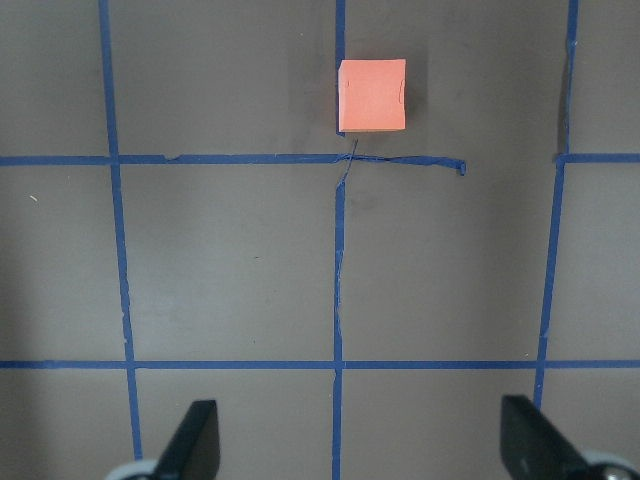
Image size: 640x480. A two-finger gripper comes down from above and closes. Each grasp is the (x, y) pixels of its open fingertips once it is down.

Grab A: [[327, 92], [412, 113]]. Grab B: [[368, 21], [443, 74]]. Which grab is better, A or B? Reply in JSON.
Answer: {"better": "A", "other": "misses"}

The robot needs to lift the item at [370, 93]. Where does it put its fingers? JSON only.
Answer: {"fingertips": [[328, 99], [410, 99]]}

